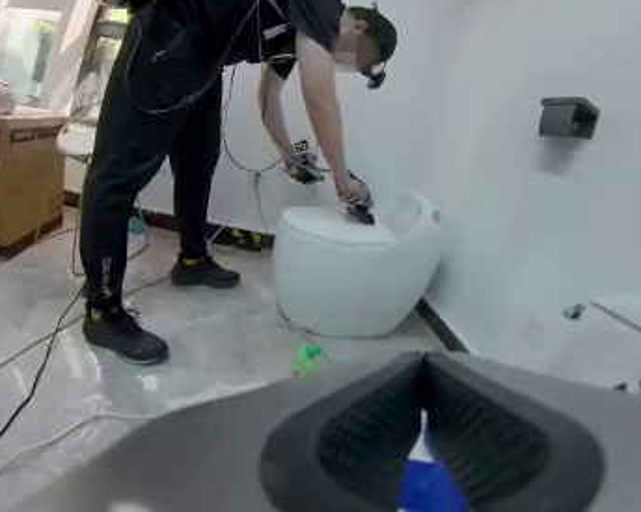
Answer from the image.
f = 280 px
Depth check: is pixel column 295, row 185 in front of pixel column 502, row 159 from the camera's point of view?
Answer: no
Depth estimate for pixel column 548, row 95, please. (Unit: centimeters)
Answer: approx. 70.9cm
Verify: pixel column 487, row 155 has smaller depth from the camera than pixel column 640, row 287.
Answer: no
